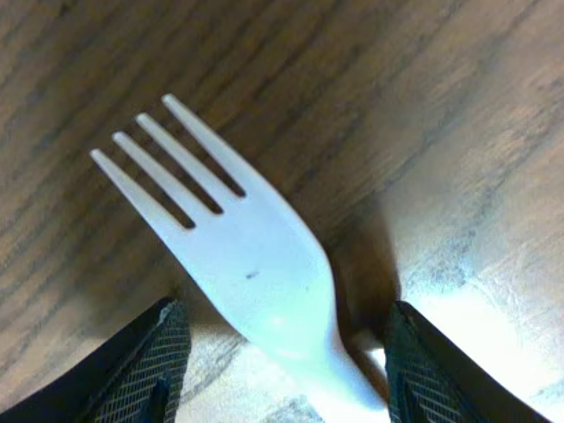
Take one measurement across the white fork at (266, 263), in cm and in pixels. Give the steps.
Real size ~ 2.6 cm
Endpoints: (216, 305), (308, 229)
Apparent size = sqrt((308 - 216)**2 + (305 - 229)**2) = 119 px
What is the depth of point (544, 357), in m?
0.097
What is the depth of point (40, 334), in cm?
9.8
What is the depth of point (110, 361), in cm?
7.2
